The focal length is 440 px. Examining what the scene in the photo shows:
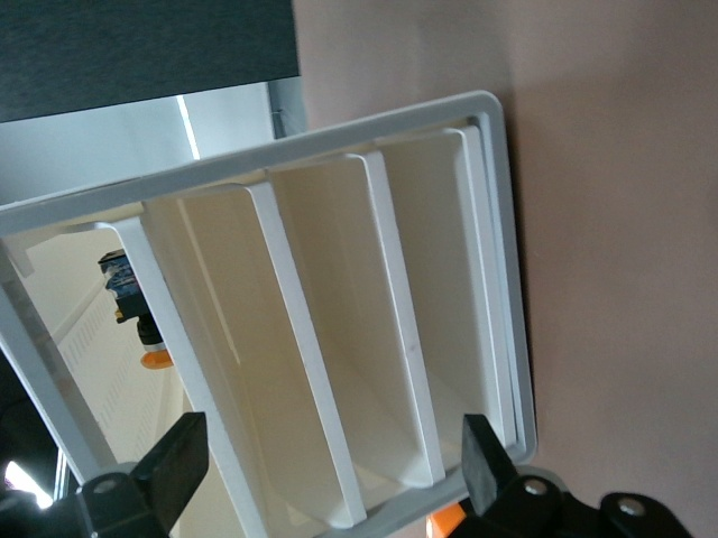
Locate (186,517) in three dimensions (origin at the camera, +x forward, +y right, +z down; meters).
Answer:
(0.301, -0.123, 0.170)

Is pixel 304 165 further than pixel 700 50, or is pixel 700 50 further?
pixel 304 165

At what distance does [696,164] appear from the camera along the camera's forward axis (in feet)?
0.594

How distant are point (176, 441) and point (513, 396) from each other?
0.278m

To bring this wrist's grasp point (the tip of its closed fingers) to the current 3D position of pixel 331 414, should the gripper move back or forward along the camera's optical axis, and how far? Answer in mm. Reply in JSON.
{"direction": "forward", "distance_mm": 118}

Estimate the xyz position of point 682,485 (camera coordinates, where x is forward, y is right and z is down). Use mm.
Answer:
(233, 173, 115)

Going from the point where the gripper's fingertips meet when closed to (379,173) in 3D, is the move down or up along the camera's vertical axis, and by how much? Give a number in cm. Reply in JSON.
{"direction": "up", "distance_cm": 12.1}

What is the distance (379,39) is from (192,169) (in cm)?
26.8

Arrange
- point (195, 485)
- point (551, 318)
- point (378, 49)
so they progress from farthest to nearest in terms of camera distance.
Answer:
1. point (378, 49)
2. point (551, 318)
3. point (195, 485)

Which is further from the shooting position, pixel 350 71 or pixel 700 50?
pixel 350 71

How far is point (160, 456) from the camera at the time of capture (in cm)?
12.0

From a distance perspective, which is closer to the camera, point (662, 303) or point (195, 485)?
point (195, 485)

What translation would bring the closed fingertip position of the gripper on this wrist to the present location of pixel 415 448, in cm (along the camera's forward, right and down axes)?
(18.4, 5.3, 7.8)

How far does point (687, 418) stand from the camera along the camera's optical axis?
0.717 feet

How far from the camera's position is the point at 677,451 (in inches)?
9.04

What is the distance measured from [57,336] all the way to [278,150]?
156mm

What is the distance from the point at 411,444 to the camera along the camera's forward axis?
352mm

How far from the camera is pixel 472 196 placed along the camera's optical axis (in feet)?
0.941

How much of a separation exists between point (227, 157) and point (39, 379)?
0.143m

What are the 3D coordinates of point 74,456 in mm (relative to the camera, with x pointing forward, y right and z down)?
(225, -151, 96)

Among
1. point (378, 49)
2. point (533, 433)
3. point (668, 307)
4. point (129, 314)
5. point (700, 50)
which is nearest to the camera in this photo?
point (700, 50)

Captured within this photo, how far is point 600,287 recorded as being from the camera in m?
0.246

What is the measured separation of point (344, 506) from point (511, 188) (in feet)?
0.842

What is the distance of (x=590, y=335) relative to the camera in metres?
0.264

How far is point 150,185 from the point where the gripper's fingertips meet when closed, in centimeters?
14.6

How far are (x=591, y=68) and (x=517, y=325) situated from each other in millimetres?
172

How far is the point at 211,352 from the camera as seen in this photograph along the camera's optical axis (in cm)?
26.6
